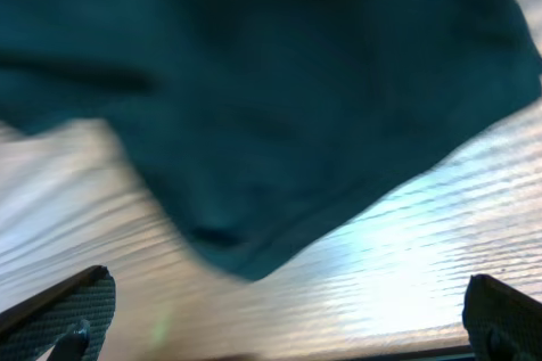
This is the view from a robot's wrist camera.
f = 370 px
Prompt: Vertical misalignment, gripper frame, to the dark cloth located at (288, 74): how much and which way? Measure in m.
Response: Around 0.040 metres up, I think.

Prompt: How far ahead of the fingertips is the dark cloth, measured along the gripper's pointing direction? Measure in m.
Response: It's 0.063 metres.

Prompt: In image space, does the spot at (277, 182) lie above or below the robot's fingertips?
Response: The spot at (277, 182) appears above the robot's fingertips in the camera image.

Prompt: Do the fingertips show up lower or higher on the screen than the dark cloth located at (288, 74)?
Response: In the image, the fingertips appear lower than the dark cloth located at (288, 74).

